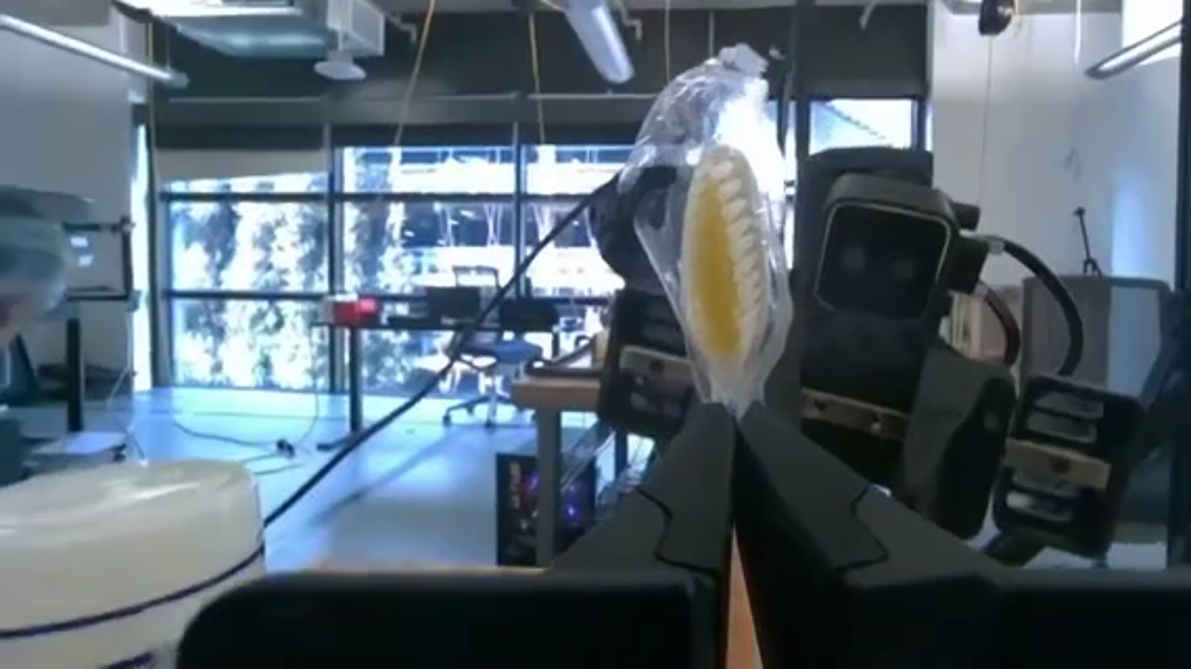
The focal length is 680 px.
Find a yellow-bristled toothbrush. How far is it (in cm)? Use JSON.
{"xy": [726, 272], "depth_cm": 10.9}
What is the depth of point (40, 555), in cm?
23.7
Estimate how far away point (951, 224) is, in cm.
23.4
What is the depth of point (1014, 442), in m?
0.230
